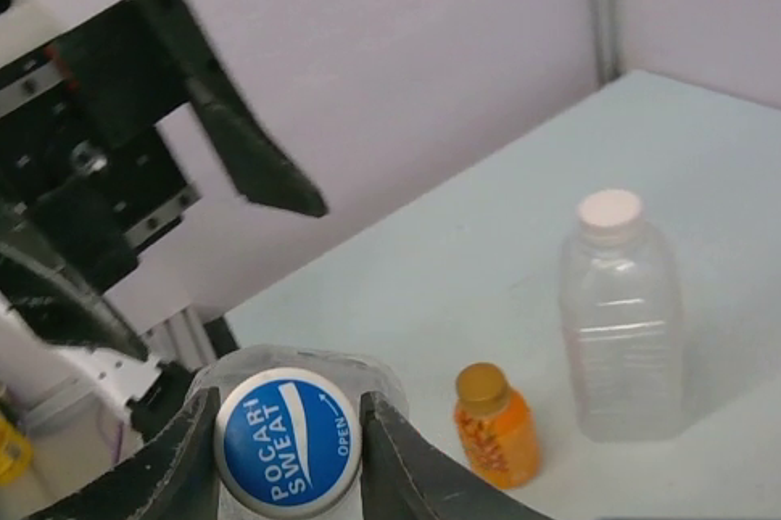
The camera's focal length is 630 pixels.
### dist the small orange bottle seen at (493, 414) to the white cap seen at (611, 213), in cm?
about 17.3 cm

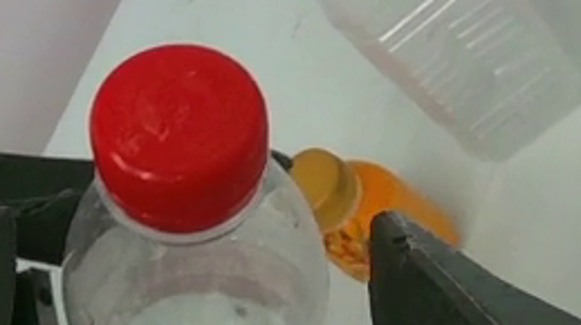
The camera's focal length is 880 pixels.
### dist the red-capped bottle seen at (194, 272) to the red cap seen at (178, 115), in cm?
about 4.6 cm

